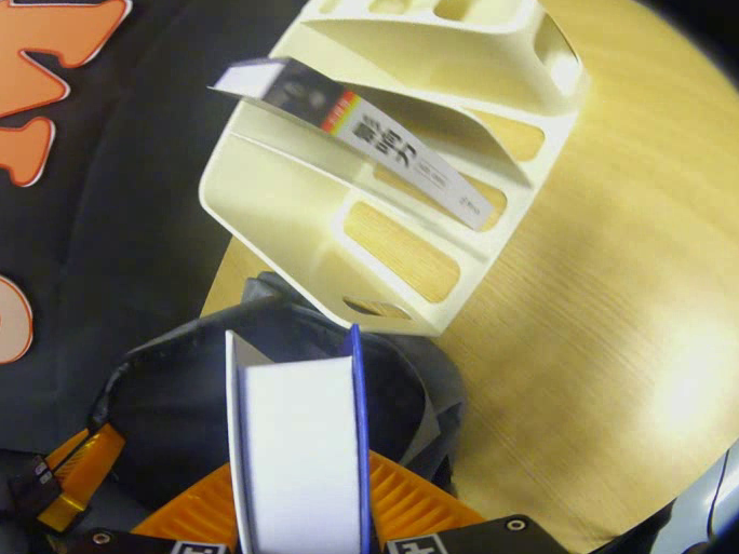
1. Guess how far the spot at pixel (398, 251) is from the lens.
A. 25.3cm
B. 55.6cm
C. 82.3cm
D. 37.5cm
D.
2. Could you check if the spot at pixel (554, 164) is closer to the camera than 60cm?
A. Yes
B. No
A.
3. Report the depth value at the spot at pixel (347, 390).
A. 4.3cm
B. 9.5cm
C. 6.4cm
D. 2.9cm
B.
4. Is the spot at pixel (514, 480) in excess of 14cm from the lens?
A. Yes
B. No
A.
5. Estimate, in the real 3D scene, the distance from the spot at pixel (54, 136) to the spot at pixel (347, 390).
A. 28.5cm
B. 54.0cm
B.
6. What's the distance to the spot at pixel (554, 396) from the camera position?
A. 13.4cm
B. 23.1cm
B.
